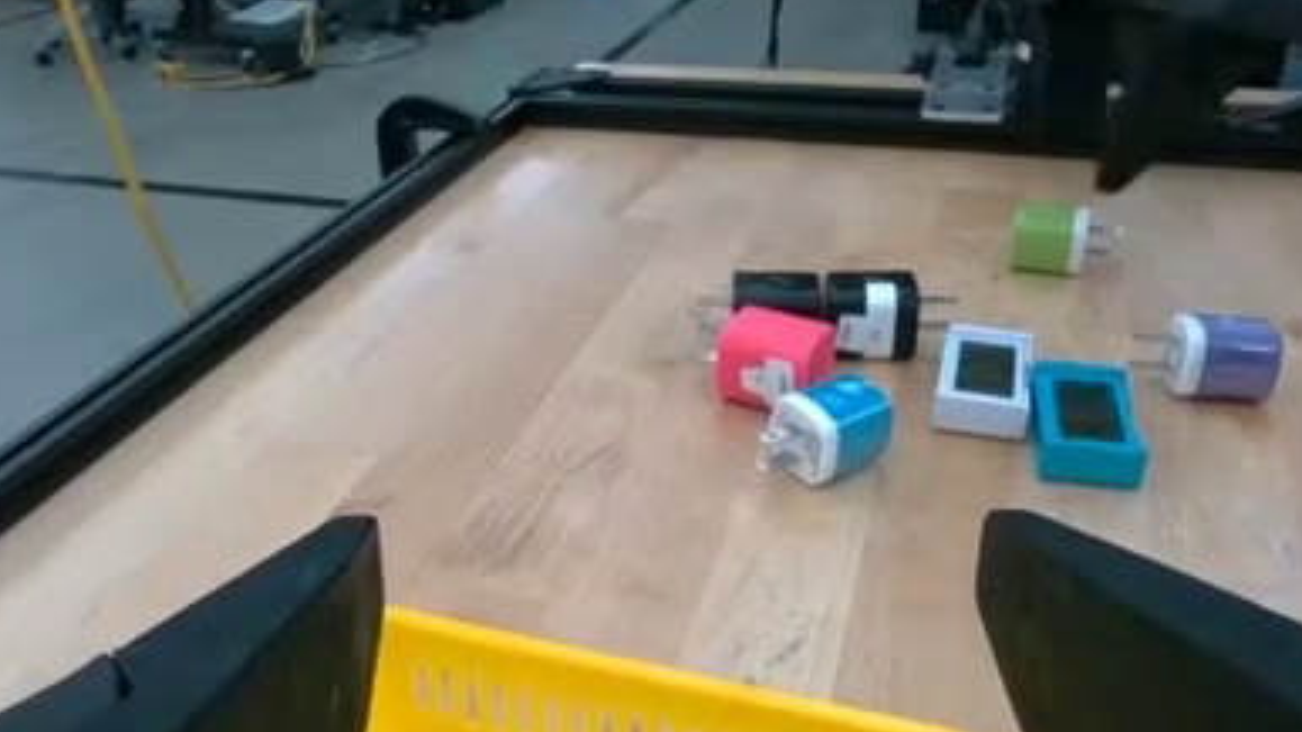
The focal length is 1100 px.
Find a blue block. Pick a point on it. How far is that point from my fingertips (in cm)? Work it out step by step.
Where the fingertips would meet: at (677, 550), depth ≈ 11.0 cm
Blue block: at (1094, 453), depth ≈ 38.4 cm
Forward = object depth - fingertip depth = 38.4 - 11.0 = 27.4 cm
Right of the fingertips ≈ 17.3 cm
Down from the fingertips ≈ 1.4 cm
Distance = √(forward² + right² + down²) = √(27.4² + 17.3² + 1.4²) = 32.4 cm
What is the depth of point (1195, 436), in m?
0.412
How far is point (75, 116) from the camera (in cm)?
387.3
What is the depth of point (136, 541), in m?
0.395
